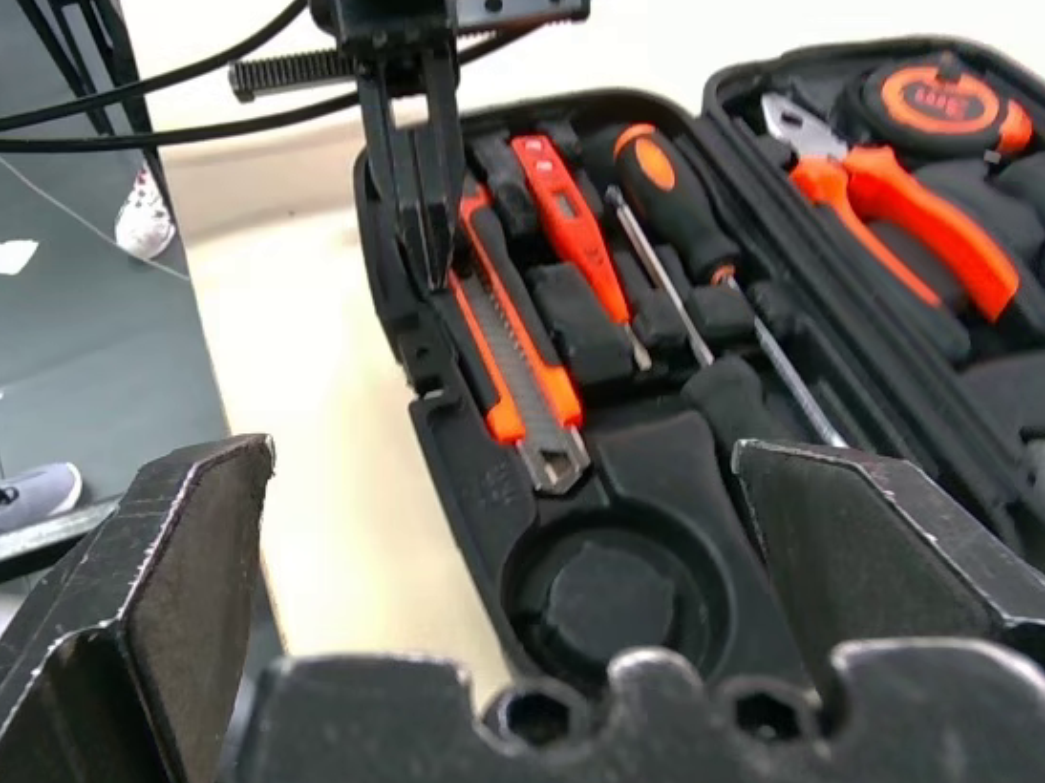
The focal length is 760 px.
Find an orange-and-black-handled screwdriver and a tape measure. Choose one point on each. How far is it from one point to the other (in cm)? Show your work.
Orange-and-black-handled screwdriver: pixel (572, 230), depth ≈ 27.4 cm
Tape measure: pixel (929, 105), depth ≈ 30.2 cm
Difference in the image plane ≈ 15.8 cm
Depth difference = 30.2 − 27.4 = 2.8 cm
Straight-line distance = √(difference in the image plane² + depth difference²) = √(15.8² + 2.8²) = 16.0 cm
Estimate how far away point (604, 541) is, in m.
0.208
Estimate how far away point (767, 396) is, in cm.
23.8
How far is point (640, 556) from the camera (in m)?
0.205
